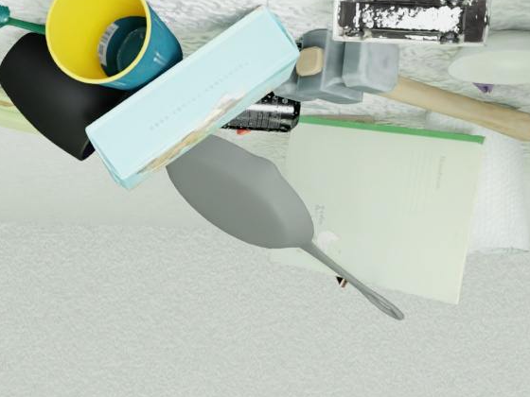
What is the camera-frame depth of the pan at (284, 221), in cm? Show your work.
Opposite edges: (185, 200), (397, 308)
Physical size parallel to the image plane ≈ 26.3 cm
Size in the image = sqrt((397 - 185)^2 + (308 - 200)^2) = 238 px
Focal length ≈ 870 px
Distance = focal length * physical size / size in the image = 870 * 26.3 / 238 = 96.1 cm
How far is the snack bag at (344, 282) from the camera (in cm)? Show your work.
Opposite edges: (316, 115), (347, 286)
Physical size parallel to the image plane ≈ 21.8 cm
Size in the image = sqrt((347 - 316)^2 + (286 - 115)^2) = 174 px
Distance = focal length * physical size / size in the image = 870 * 21.8 / 174 = 109.0 cm
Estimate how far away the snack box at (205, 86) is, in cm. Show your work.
Opposite edges: (103, 164), (289, 34)
Physical size parallel to the image plane ≈ 18.0 cm
Size in the image = sqrt((289 - 103)^2 + (164 - 34)^2) = 227 px
Distance = focal length * physical size / size in the image = 870 * 18.0 / 227 = 69.0 cm
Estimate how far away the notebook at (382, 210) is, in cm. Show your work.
Opposite edges: (282, 169), (475, 201)
Physical size parallel to the image plane ≈ 22.2 cm
Size in the image = sqrt((475 - 282)^2 + (201 - 169)^2) = 196 px
Distance = focal length * physical size / size in the image = 870 * 22.2 / 196 = 98.5 cm
